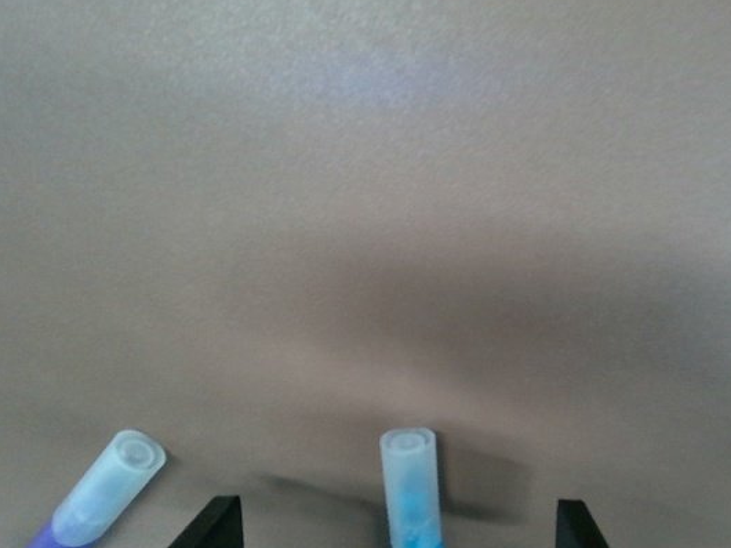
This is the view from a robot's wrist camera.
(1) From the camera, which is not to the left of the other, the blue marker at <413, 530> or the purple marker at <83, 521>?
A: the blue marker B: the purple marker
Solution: A: the blue marker
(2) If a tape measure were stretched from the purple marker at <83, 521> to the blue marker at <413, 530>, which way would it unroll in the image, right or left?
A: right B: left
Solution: A: right
